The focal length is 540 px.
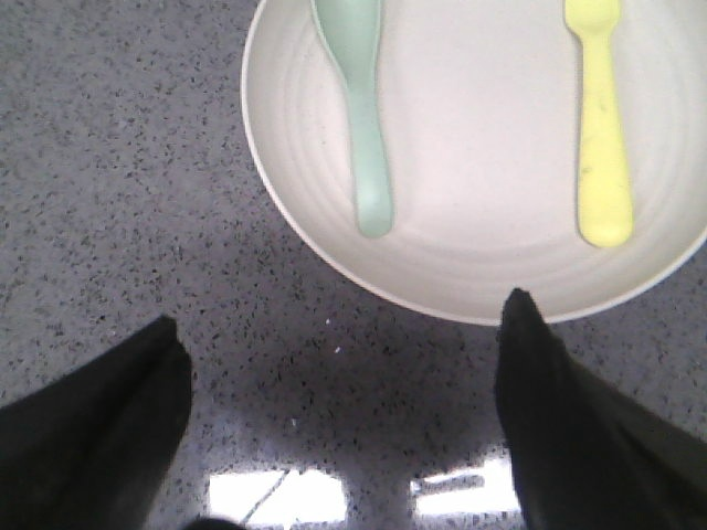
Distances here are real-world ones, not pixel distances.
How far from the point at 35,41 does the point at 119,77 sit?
56mm

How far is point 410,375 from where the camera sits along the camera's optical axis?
239 mm

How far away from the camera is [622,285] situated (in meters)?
0.227

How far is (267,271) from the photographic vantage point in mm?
256

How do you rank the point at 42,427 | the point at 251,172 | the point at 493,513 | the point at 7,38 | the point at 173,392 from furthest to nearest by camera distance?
the point at 7,38, the point at 251,172, the point at 493,513, the point at 173,392, the point at 42,427

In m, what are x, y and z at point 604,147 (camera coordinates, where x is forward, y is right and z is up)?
(0.249, 0.114, 0.043)

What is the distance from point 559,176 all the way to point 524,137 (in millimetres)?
26

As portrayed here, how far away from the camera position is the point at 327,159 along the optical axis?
26.4cm

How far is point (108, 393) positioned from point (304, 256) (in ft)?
0.585

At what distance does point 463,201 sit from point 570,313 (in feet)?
0.239

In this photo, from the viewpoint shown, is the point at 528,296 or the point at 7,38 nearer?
the point at 528,296

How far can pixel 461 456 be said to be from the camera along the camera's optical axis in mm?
228

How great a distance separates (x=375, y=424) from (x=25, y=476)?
18.4 cm

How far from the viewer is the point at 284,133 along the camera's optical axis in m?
0.260

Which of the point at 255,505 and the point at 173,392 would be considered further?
the point at 255,505

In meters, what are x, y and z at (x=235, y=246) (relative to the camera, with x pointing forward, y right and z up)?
(0.261, -0.057, -0.003)

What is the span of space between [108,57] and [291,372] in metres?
0.196

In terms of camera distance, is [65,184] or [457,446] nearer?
[457,446]

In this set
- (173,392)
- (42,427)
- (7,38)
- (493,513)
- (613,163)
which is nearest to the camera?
(42,427)

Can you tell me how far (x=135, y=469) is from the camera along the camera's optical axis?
89mm

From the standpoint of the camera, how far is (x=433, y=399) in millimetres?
235

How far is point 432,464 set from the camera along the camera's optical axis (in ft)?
0.748

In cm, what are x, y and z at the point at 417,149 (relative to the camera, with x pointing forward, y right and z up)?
(27.0, 3.1, 4.5)
